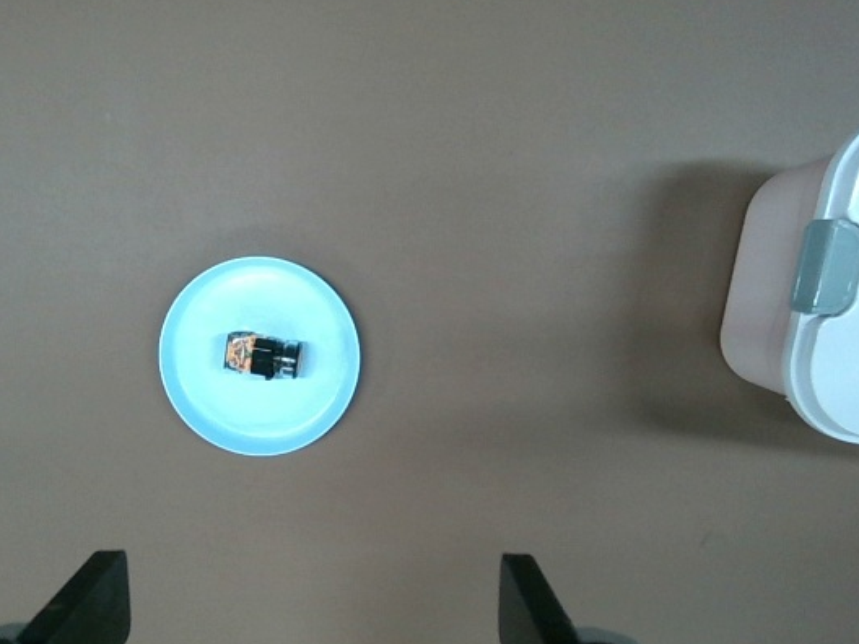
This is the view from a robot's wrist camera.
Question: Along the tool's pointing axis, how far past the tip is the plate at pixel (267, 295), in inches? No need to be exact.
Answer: 17

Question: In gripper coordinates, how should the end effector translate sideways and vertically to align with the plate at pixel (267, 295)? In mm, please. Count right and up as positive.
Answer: -71, 76

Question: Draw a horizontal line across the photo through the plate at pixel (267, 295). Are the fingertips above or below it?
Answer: below

